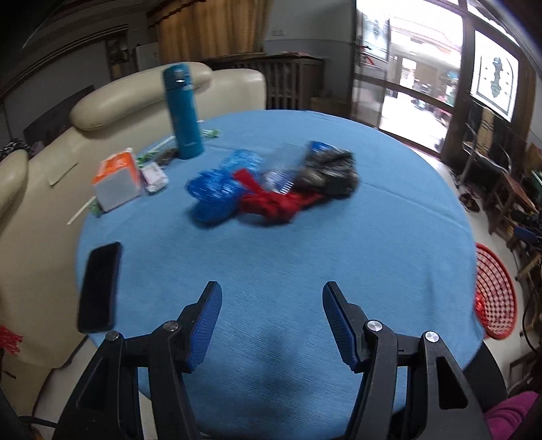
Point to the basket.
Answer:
(495,293)

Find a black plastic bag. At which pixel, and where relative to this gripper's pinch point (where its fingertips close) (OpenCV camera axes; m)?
(330, 172), offset (0.085, -0.119, 0.144)

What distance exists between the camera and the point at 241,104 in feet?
2.637

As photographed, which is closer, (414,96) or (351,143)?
(351,143)

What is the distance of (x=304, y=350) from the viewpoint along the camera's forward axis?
0.575 feet

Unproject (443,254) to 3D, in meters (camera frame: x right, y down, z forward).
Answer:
(0.270, 0.034, 0.238)

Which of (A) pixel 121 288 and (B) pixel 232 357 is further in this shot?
(A) pixel 121 288

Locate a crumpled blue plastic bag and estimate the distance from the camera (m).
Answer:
[213,198], 0.258 m

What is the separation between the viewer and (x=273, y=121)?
1.994 feet

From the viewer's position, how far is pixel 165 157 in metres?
0.447

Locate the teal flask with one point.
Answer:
[183, 111]

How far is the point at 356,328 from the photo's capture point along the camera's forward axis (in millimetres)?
75

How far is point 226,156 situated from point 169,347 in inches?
17.15

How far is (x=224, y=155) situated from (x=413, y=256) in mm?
417

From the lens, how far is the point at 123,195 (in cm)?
32.9

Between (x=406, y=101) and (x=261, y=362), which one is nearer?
(x=261, y=362)

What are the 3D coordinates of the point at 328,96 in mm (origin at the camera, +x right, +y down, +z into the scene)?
(682, -1594, 1981)

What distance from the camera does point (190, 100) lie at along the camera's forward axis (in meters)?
0.357

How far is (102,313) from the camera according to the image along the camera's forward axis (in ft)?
0.605

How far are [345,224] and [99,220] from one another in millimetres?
453

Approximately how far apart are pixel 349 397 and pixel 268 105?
244.1 cm

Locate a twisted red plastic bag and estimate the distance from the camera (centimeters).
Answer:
(274, 203), 26.5 centimeters
